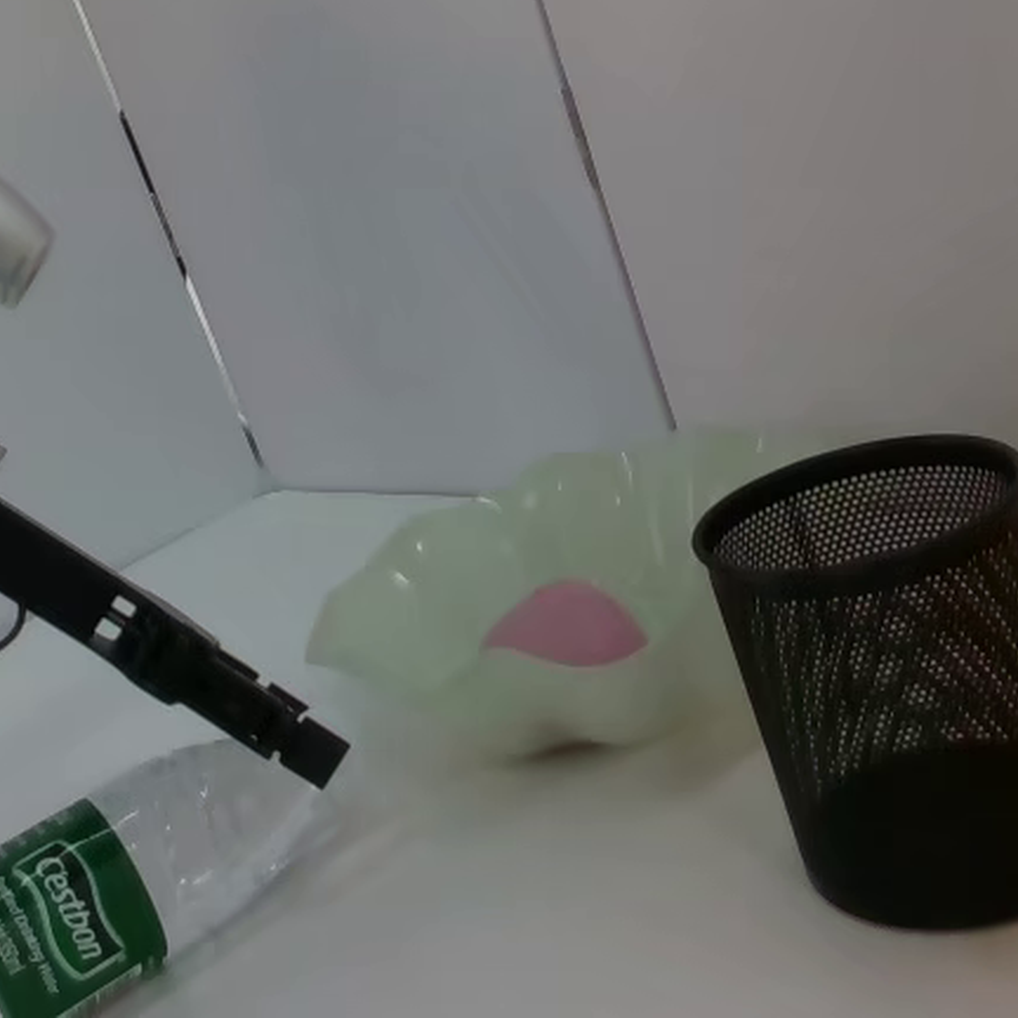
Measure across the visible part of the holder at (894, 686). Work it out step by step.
True size: about 12.9 cm
Opposite edges: (849, 448), (940, 930)
Size in the image = sqrt((940 - 849)^2 + (930 - 448)^2) = 491 px
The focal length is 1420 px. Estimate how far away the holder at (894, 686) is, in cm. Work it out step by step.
Depth = focal length * true size / size in the image = 1420 * 12.9 / 491 = 37.3 cm
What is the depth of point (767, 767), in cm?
46.5
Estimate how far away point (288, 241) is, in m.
0.883
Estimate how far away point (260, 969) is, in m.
0.458
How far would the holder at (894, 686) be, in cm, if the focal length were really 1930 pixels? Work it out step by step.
Depth = focal length * true size / size in the image = 1930 * 12.9 / 491 = 50.7 cm
